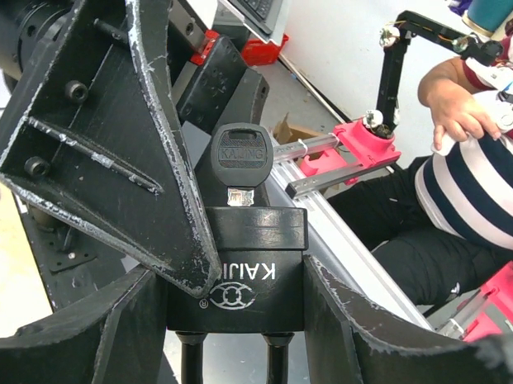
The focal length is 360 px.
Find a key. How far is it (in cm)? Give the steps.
Pixel: (241, 144)
Opposite edges: (211, 164), (272, 164)
Span in the image = 272 - 211 = 61 px
Real span ≈ 2.5 cm
Distance = focal length × real span / span in the image = 360 × 2.5 / 61 = 14.8 cm
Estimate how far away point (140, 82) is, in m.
0.112
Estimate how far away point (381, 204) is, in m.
1.048
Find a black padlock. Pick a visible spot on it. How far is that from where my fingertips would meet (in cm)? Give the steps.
Where the fingertips would meet: at (236, 259), depth ≈ 14.8 cm
Black padlock: at (254, 301), depth ≈ 12.8 cm
Ahead = object depth - fingertip depth = 12.8 - 14.8 = -2.0 cm
Right of the fingertips ≈ 0.7 cm
Down from the fingertips ≈ 1.2 cm
Total distance = √(ahead² + right² + down²) = √((-2.0)² + 0.7² + 1.2²) = 2.4 cm
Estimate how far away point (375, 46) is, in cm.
238.9
